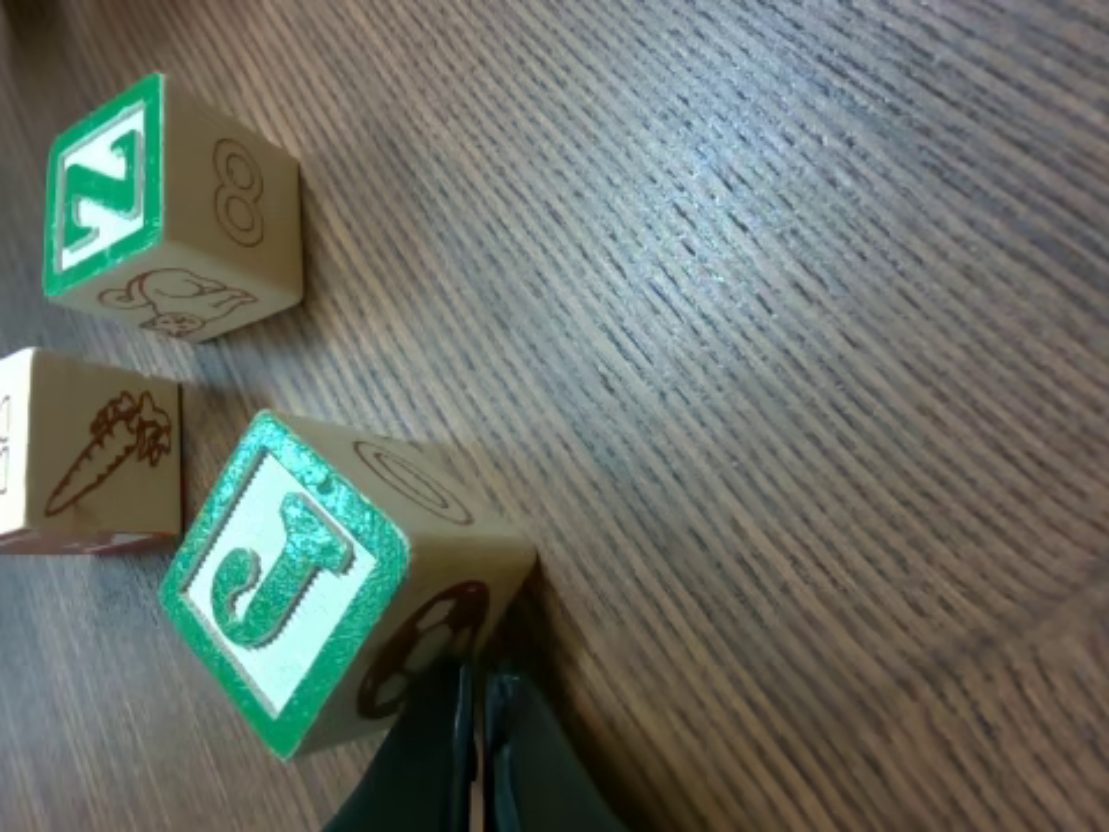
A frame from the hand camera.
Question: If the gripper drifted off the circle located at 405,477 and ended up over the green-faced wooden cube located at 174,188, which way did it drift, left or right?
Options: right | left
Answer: left

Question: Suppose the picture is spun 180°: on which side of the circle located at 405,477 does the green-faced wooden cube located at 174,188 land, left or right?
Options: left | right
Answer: right

